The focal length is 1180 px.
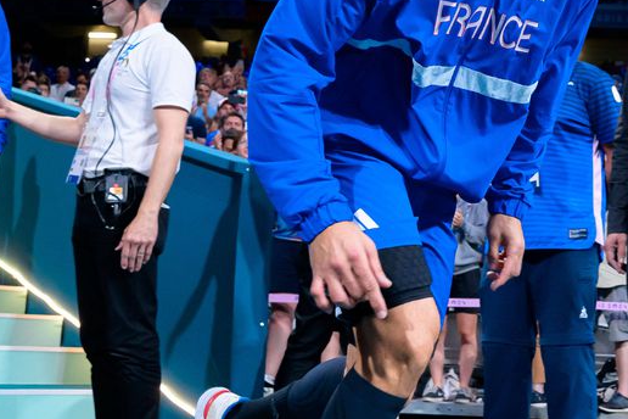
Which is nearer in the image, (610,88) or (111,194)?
(111,194)

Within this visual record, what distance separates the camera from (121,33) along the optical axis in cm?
440

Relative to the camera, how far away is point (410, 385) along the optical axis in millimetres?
2414

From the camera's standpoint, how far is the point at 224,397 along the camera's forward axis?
312 cm

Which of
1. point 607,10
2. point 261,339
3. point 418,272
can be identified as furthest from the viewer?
point 607,10

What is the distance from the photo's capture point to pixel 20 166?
6623 millimetres

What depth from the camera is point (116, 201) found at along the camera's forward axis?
3.96 metres

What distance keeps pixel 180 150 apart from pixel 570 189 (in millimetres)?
1517

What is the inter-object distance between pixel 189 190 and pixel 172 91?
3.41ft

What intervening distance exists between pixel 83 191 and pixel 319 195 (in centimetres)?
202

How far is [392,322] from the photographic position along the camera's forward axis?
7.61 ft

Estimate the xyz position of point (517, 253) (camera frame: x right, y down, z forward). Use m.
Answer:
(0.49, 0.11, 2.83)

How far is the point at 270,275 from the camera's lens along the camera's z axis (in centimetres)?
619

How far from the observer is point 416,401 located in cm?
680

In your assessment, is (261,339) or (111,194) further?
(261,339)

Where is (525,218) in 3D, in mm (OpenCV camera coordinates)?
(796, 35, 4396)

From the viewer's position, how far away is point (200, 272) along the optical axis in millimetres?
4964

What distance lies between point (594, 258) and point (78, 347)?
101 inches

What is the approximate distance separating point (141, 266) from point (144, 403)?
0.47m

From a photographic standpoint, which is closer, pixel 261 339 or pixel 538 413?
pixel 261 339

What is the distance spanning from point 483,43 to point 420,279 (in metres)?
0.51

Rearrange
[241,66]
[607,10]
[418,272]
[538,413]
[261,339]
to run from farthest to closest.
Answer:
[607,10]
[241,66]
[538,413]
[261,339]
[418,272]

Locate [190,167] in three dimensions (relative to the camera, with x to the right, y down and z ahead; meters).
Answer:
(-0.51, -0.18, 5.04)
